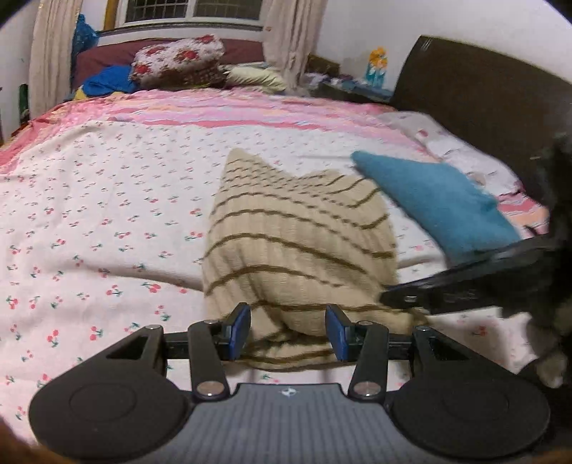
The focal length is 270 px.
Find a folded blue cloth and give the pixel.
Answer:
(429,200)

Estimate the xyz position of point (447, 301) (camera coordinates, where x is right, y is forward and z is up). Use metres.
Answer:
(0.106, 0.154, -0.035)

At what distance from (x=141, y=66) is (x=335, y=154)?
4.733 ft

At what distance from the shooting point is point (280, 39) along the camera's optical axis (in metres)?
1.624

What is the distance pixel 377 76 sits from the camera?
63.11 inches

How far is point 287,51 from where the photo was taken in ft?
5.540

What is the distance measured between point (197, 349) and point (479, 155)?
1110mm

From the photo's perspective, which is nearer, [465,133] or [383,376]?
[383,376]

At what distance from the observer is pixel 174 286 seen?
218 millimetres

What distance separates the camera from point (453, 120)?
1.015 m

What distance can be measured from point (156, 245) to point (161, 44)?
1.753 meters

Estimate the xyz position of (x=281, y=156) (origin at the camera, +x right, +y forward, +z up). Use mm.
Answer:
(-13, 486, 174)

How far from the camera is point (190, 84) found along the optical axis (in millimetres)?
1384

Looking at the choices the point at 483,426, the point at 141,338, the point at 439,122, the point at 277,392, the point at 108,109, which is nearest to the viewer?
the point at 483,426

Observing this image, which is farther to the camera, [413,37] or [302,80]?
[302,80]

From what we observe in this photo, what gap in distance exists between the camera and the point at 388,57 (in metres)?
1.477

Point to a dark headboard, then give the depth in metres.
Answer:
[483,107], 0.859 metres

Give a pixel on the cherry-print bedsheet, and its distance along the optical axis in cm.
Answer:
(107, 214), 26.3 cm

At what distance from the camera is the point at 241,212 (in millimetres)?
211

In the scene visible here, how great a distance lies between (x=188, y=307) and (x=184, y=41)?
1.770 metres
